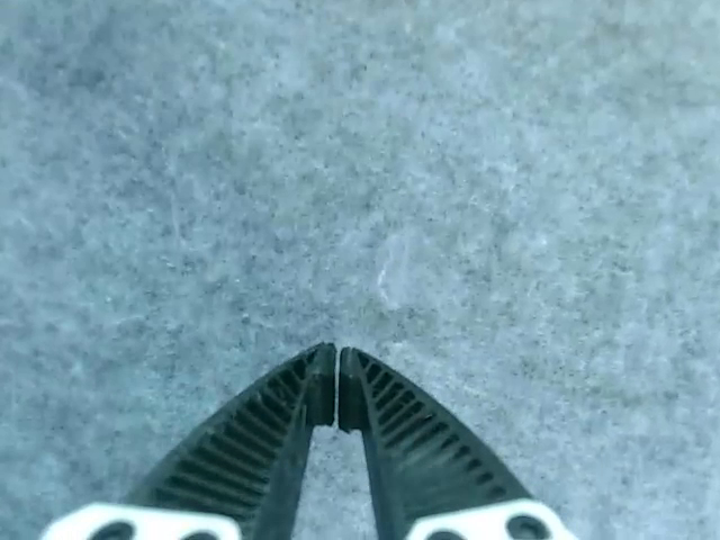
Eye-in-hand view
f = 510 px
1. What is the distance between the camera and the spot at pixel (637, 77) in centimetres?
16.2
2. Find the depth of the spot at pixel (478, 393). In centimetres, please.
14.2
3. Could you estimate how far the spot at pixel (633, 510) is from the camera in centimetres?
14.0
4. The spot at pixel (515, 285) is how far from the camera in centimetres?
14.6
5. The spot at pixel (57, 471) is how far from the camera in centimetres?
13.1
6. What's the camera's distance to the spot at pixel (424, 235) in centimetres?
14.7
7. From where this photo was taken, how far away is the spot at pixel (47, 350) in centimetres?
13.6
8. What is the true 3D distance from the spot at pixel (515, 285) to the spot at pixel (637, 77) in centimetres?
8.0
